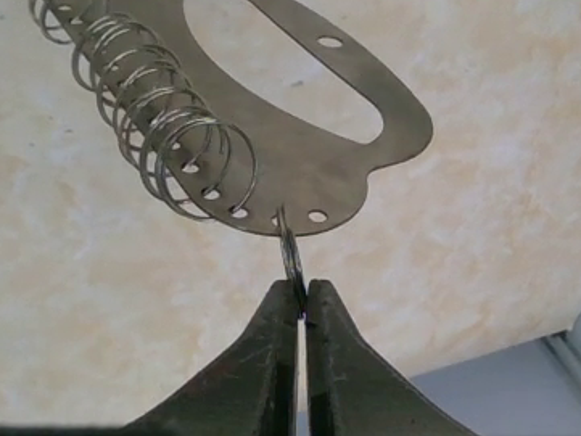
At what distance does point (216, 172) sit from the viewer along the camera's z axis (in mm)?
153

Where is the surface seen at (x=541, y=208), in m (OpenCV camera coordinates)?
(0.212, -0.008, 0.578)

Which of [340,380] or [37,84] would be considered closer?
[340,380]

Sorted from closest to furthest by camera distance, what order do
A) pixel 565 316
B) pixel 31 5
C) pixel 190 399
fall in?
pixel 190 399
pixel 31 5
pixel 565 316

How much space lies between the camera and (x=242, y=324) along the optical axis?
0.53 metres

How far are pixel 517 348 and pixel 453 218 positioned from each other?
0.36 metres

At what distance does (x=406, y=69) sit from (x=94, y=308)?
0.25 meters

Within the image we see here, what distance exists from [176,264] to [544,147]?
28.6 centimetres

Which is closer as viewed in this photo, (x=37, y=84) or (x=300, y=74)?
(x=37, y=84)

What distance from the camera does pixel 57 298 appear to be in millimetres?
434

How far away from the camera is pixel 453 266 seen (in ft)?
1.94

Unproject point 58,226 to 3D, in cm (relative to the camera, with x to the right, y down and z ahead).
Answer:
(-12.8, 0.4, 39.2)

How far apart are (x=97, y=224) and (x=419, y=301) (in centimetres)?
31.3

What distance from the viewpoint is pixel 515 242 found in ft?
1.98

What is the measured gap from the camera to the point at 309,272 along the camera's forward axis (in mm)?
515

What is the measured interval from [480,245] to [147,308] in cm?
28.0

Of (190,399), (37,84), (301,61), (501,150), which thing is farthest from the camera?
(501,150)

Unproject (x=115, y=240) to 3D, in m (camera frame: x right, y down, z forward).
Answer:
(-0.103, 0.013, 0.417)

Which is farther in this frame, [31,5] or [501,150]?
[501,150]

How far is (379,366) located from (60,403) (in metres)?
0.47

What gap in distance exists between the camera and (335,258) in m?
0.52

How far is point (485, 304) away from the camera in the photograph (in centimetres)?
66.2

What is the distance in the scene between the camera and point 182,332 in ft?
1.66
